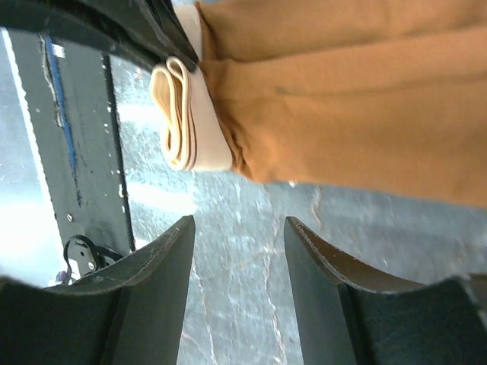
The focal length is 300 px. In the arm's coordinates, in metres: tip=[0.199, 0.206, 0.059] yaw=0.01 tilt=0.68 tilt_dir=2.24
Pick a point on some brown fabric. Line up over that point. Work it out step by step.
Brown fabric: pixel (344, 93)
Where the gripper would land: (274, 191)
Error right in the image ≈ 0.041 m
Error up in the image ≈ 0.063 m
Image right, in the arm's axes = (cos(yaw), sin(yaw)) = (cos(0.01), sin(0.01)) = (1.000, 0.010)
Image up, in the arm's axes = (-sin(yaw), cos(yaw)) = (-0.010, 1.000)
Move = error right · image right + error up · image up = 0.041 · (1.000, 0.010) + 0.063 · (-0.010, 1.000) = (0.040, 0.063) m
Target = tip + move = (0.199, 0.206) + (0.040, 0.063) = (0.239, 0.269) m
Distance to move = √(0.040² + 0.063²) = 0.075 m
Lined up before moving (within 0.02 m)? 0.075 ≥ 0.02, so no
